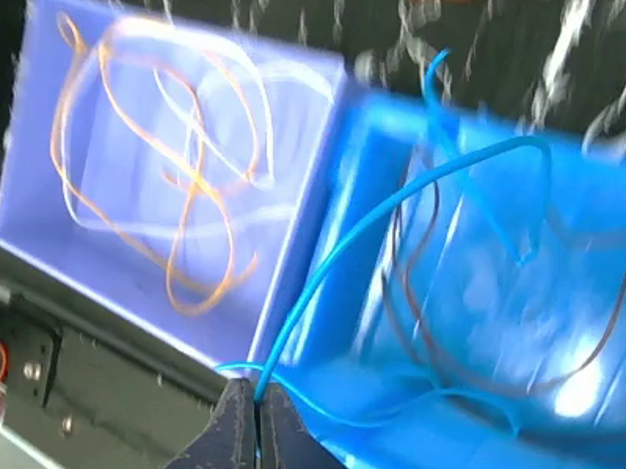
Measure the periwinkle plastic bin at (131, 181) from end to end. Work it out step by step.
Real size ≈ 16.6 cm
Edges: (125, 315), (195, 26)
Size in pixels = √((195 - 125)² + (315 - 26)²) = 297 px
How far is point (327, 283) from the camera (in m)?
0.32
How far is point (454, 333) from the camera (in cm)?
33.7
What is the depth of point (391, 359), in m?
0.36
